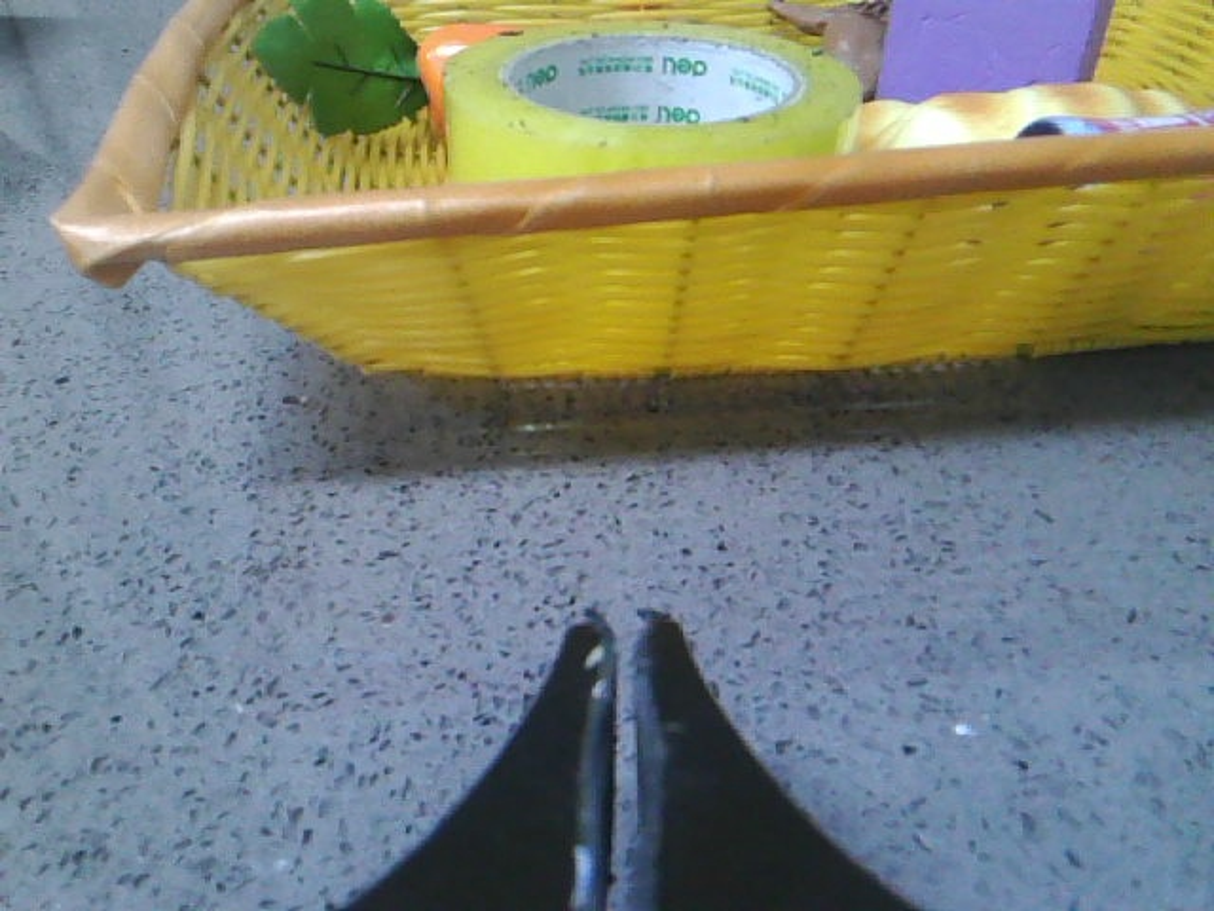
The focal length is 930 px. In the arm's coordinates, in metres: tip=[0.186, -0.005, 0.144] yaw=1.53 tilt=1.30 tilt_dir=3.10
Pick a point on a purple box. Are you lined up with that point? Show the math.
Purple box: at (996, 44)
Where the gripper would land if lowered vertically: (628, 854)
Offset right in the picture ≈ 0.126 m
Offset up in the picture ≈ 0.230 m
Picture right, in the arm's axes = (cos(yaw), sin(yaw)) = (cos(1.53), sin(1.53)) = (0.041, 0.999)
Picture up, in the arm's axes = (-sin(yaw), cos(yaw)) = (-0.999, 0.041)
Move = offset right · picture right + offset up · picture up = 0.126 · (0.041, 0.999) + 0.230 · (-0.999, 0.041) = (-0.225, 0.135) m
Target = tip + move = (0.186, -0.005) + (-0.225, 0.135) = (-0.039, 0.130) m
Distance to move = √((-0.225)² + 0.135²) = 0.262 m
Lined up (within 0.02 m)? 0.262 ≥ 0.02, so no
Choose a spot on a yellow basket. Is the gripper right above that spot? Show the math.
Yellow basket: at (626, 257)
Where the gripper would land if lowered vertically: (628, 854)
Offset right in the picture ≈ 0.004 m
Offset up in the picture ≈ 0.088 m
Picture right, in the arm's axes = (cos(yaw), sin(yaw)) = (cos(1.53), sin(1.53)) = (0.041, 0.999)
Picture up, in the arm's axes = (-sin(yaw), cos(yaw)) = (-0.999, 0.041)
Move = offset right · picture right + offset up · picture up = 0.004 · (0.041, 0.999) + 0.088 · (-0.999, 0.041) = (-0.088, 0.008) m
Target = tip + move = (0.186, -0.005) + (-0.088, 0.008) = (0.098, 0.003) m
Distance to move = √((-0.088)² + 0.008²) = 0.088 m
Lined up (within 0.02 m)? 0.088 ≥ 0.02, so no
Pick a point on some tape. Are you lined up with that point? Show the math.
Tape: at (638, 93)
Where the gripper would land if lowered vertically: (628, 854)
Offset right in the picture ≈ 0.013 m
Offset up in the picture ≈ 0.223 m
Picture right, in the arm's axes = (cos(yaw), sin(yaw)) = (cos(1.53), sin(1.53)) = (0.041, 0.999)
Picture up, in the arm's axes = (-sin(yaw), cos(yaw)) = (-0.999, 0.041)
Move = offset right · picture right + offset up · picture up = 0.013 · (0.041, 0.999) + 0.223 · (-0.999, 0.041) = (-0.222, 0.022) m
Target = tip + move = (0.186, -0.005) + (-0.222, 0.022) = (-0.036, 0.017) m
Distance to move = √((-0.222)² + 0.022²) = 0.223 m
Lined up (within 0.02 m)? 0.223 ≥ 0.02, so no
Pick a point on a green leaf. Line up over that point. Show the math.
Green leaf: at (340, 55)
Where the gripper would land if lowered vertically: (628, 854)
Offset right in the picture ≈ -0.085 m
Offset up in the picture ≈ 0.254 m
Picture right, in the arm's axes = (cos(yaw), sin(yaw)) = (cos(1.53), sin(1.53)) = (0.041, 0.999)
Picture up, in the arm's axes = (-sin(yaw), cos(yaw)) = (-0.999, 0.041)
Move = offset right · picture right + offset up · picture up = -0.085 · (0.041, 0.999) + 0.254 · (-0.999, 0.041) = (-0.257, -0.075) m
Target = tip + move = (0.186, -0.005) + (-0.257, -0.075) = (-0.071, -0.080) m
Distance to move = √((-0.257)² + (-0.075)²) = 0.268 m
Lined up already (within 0.02 m)? 0.268 ≥ 0.02, so no
